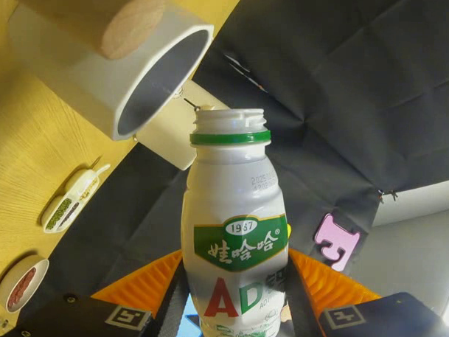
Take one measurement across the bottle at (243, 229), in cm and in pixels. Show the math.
Physical size ≈ 5.1 cm
Edge pixels: (181, 229), (287, 229)
Size in the image = 287 - 181 = 106 px
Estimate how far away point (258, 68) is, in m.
1.090
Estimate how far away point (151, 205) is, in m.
0.808
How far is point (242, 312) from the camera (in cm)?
10.4
